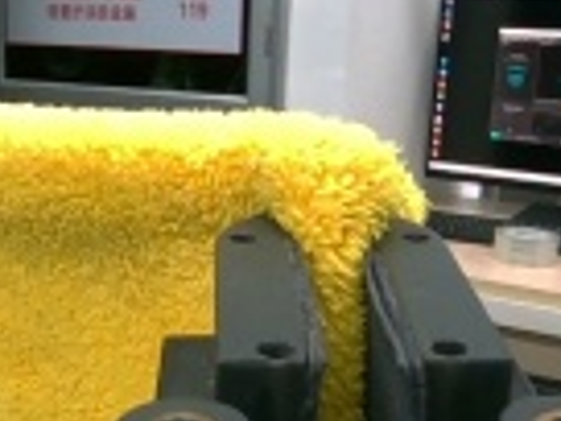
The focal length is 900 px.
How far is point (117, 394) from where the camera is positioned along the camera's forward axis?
0.136 meters

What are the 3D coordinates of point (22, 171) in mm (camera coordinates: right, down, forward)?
(-39, -6, 135)

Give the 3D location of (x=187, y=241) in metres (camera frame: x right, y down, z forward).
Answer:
(-0.013, 0.004, 0.125)

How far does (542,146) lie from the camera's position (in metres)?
1.713

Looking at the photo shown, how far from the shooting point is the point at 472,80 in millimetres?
1755

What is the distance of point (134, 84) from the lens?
5.197ft

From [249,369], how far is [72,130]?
0.228ft

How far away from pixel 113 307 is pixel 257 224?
0.122 feet

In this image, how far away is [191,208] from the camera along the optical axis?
0.401ft

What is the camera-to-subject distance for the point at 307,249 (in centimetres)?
10.1

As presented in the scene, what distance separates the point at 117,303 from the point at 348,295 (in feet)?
0.154

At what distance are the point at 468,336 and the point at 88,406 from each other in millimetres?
78

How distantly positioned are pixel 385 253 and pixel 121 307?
0.165 ft

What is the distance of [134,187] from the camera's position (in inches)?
4.95

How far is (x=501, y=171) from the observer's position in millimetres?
1758

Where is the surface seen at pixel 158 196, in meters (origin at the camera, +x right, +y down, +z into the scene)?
(-0.017, -0.002, 0.124)

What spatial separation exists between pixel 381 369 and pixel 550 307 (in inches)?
50.27

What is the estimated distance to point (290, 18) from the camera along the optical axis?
1.451 m
